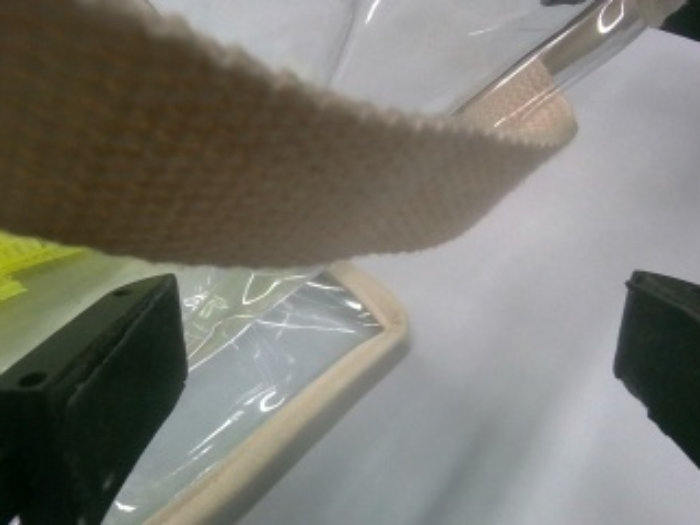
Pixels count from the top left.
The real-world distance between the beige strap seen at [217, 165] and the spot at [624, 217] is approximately 11 inches.
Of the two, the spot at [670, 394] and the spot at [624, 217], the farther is the spot at [624, 217].
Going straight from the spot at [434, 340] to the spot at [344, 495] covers 3 inches.
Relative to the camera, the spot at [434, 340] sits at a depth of 7 inches.
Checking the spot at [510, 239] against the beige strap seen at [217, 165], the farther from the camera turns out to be the spot at [510, 239].
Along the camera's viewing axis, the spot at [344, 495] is 5 inches out.
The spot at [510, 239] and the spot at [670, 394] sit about 6 inches from each other.
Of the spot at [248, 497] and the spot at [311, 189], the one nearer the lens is the spot at [311, 189].
